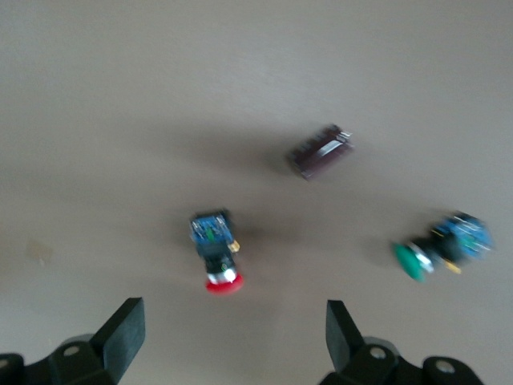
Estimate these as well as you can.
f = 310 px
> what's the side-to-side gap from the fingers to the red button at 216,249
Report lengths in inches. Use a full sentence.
The sideways correction needed to align the end effector with the red button at 216,249 is 1.1 inches to the left.
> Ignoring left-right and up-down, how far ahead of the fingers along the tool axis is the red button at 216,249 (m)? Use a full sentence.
The approach-axis offset between the TCP and the red button at 216,249 is 0.133 metres.
